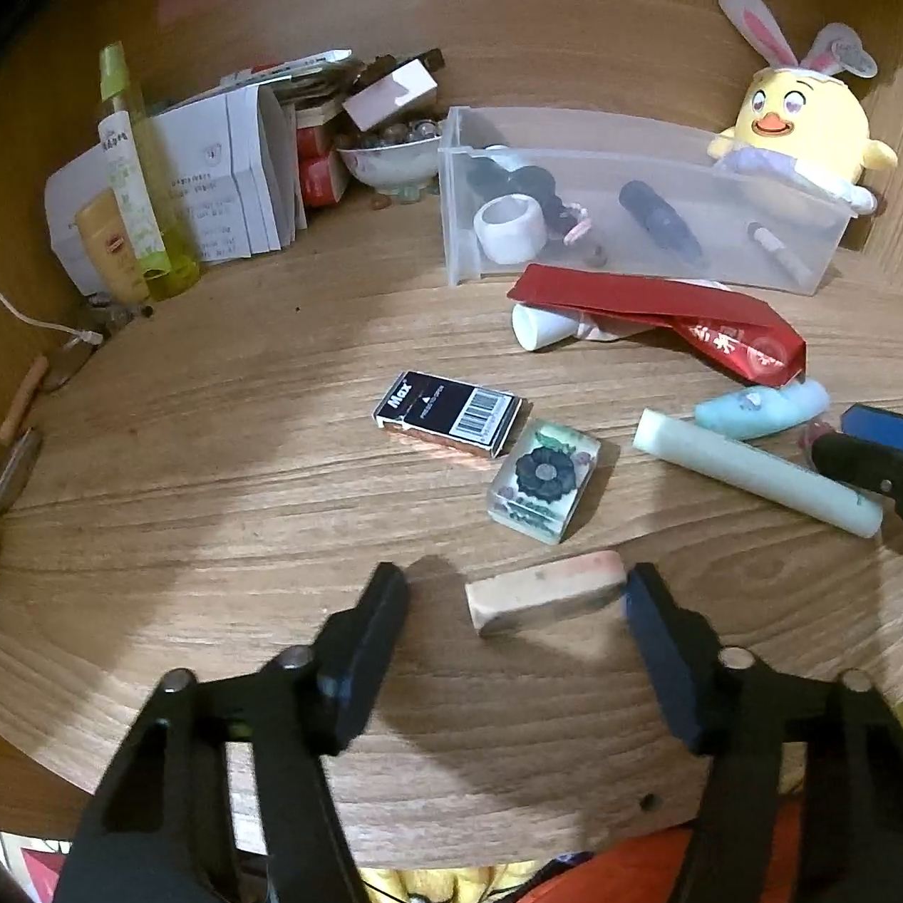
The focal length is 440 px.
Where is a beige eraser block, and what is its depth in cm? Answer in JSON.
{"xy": [544, 590], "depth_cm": 10.3}
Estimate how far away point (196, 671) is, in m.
0.102
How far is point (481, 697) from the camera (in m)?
0.107
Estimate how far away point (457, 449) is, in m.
0.157
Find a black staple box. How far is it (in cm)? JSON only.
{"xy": [450, 414], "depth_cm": 15.8}
